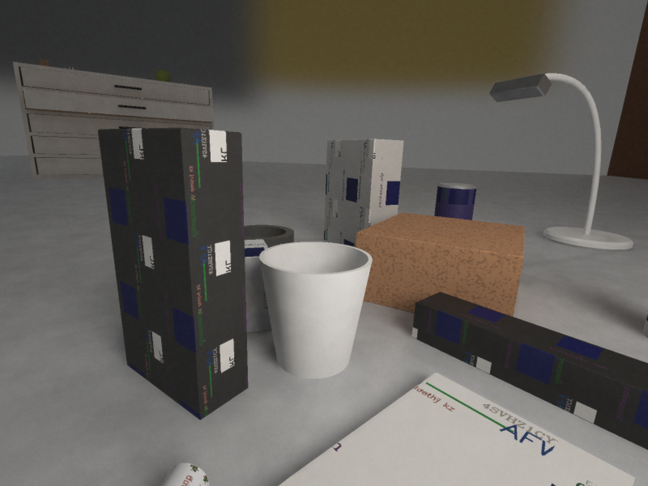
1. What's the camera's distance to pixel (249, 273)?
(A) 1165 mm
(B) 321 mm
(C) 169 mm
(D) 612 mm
(B)
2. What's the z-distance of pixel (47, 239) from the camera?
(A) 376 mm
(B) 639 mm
(B)
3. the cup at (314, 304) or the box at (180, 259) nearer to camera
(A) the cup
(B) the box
(B)
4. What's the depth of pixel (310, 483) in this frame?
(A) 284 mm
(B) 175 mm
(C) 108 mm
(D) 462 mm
(B)
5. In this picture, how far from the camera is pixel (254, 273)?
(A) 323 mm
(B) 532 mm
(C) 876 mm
(A)
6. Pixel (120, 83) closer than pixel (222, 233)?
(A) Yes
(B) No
(B)
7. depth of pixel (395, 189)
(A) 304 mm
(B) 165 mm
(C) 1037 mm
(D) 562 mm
(D)
